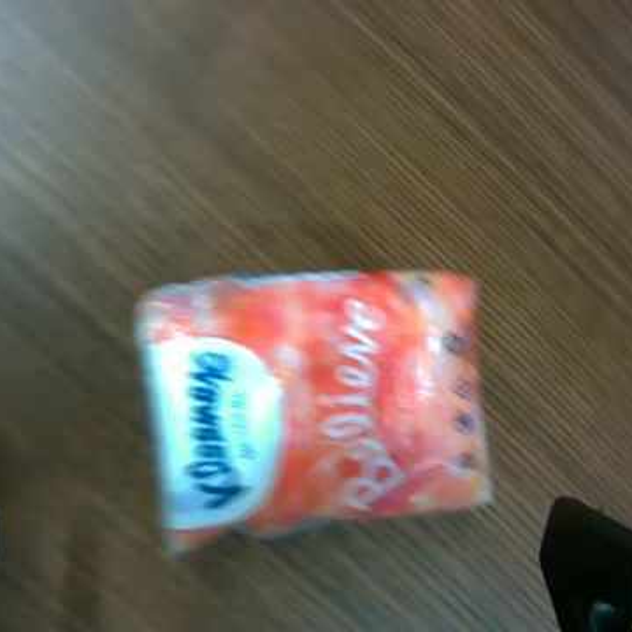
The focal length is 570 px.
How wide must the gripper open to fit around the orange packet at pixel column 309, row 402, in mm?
around 51 mm
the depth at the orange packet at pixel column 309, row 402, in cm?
around 11.4 cm
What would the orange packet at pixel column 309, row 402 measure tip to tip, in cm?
around 7.2 cm
